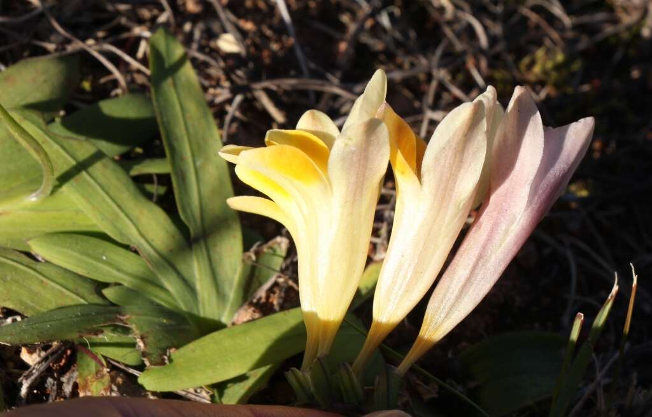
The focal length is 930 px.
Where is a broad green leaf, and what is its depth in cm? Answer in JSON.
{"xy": [196, 174], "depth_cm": 18.5}
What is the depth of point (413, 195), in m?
0.148
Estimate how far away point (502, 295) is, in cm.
20.9
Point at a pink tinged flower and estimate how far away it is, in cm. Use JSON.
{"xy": [504, 212], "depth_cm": 15.0}
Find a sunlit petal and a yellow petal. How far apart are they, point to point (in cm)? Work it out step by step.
Sunlit petal: pixel (301, 144), depth ≈ 14.7 cm
Yellow petal: pixel (348, 220), depth ≈ 14.7 cm
Offset across the image ≈ 1.4 cm
Depth offset = 14.7 − 14.7 = 0.0 cm
Distance = √(offset across the image² + depth offset²) = √(1.4² + 0.0²) = 1.4 cm
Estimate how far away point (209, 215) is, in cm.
18.3
